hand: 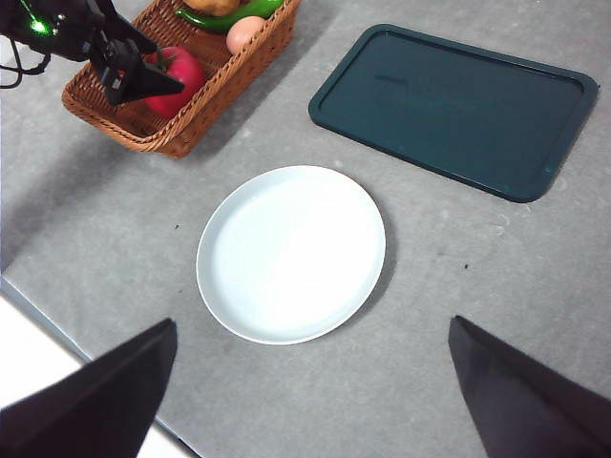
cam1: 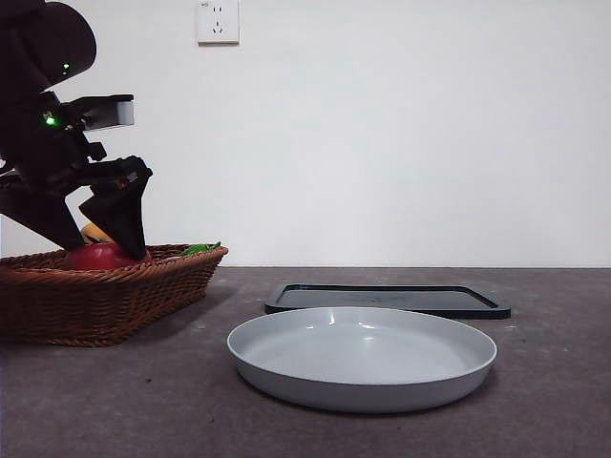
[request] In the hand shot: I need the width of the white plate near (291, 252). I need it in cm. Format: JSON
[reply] {"result_cm": 18.4}
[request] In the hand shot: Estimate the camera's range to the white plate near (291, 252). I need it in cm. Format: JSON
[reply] {"result_cm": 42.0}
